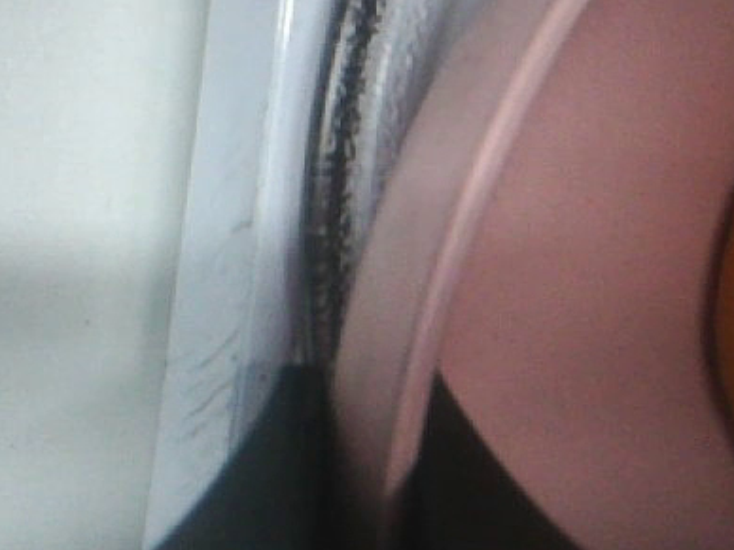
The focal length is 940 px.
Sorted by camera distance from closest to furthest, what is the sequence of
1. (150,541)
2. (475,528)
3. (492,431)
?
(475,528) < (492,431) < (150,541)

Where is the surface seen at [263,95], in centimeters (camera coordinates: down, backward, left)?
(-2.6, -13.5, 1.5)

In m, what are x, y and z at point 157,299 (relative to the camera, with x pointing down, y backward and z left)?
(0.005, -0.178, 0.039)

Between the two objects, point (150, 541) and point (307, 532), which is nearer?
point (307, 532)

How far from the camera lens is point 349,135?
129mm

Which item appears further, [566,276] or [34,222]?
[34,222]

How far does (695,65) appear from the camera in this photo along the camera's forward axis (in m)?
0.142

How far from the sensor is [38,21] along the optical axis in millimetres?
160

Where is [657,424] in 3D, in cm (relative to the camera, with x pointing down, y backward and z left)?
(2.3, -15.1, -4.5)

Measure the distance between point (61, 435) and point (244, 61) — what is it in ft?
0.254

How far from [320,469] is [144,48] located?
10.0cm

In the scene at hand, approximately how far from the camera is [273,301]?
0.137 m

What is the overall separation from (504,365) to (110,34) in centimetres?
9.2

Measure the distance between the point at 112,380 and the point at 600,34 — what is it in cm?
10.5

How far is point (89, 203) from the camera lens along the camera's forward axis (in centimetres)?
16.9

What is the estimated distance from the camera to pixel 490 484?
91 mm

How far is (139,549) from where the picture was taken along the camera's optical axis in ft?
0.600

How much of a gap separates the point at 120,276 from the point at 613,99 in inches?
3.65

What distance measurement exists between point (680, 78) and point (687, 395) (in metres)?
0.050

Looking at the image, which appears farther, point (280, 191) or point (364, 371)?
point (280, 191)

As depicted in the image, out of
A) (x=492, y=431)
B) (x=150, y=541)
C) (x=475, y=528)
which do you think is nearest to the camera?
(x=475, y=528)

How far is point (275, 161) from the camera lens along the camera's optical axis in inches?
5.29

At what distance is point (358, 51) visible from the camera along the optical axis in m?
0.128
